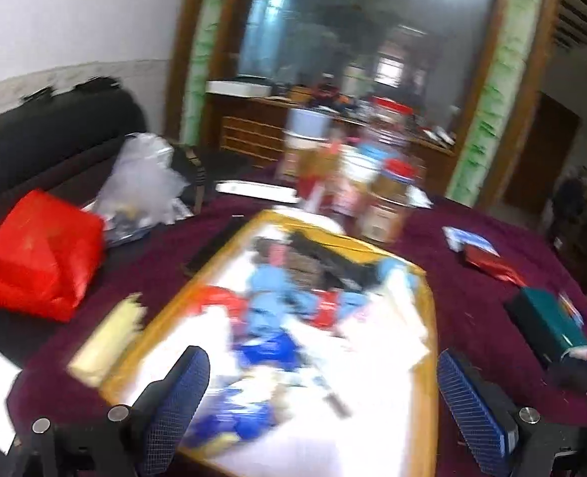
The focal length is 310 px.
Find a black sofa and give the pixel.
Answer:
[27,143]

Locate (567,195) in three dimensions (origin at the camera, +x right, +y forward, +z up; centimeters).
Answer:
(285.9, 229.1, 53.7)

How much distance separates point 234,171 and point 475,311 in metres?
1.126

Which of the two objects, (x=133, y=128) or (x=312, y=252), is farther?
(x=133, y=128)

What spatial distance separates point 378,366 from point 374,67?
1.452m

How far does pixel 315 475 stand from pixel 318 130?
1.690 ft

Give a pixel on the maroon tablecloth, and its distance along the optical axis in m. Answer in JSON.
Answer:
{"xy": [479, 319], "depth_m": 0.377}

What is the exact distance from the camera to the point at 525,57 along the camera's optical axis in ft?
3.298

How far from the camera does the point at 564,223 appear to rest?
98.27 inches

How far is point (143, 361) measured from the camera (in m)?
0.189

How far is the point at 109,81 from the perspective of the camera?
3.618 feet

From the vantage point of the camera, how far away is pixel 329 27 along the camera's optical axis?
1270 mm

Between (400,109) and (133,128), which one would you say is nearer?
(400,109)

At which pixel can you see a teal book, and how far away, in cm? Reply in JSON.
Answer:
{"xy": [549, 324], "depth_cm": 31.1}

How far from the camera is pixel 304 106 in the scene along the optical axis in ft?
4.484

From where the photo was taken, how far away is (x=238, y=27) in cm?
132.2

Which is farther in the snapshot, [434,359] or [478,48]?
[478,48]

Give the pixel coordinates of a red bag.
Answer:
(42, 263)

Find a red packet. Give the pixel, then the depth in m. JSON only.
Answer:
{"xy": [489, 263], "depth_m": 0.493}

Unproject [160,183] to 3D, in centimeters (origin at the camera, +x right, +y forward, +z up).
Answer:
(-42.1, 90.7, 17.8)

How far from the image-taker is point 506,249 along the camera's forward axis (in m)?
0.633

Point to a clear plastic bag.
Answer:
(142, 178)

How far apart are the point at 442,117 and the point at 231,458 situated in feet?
5.095
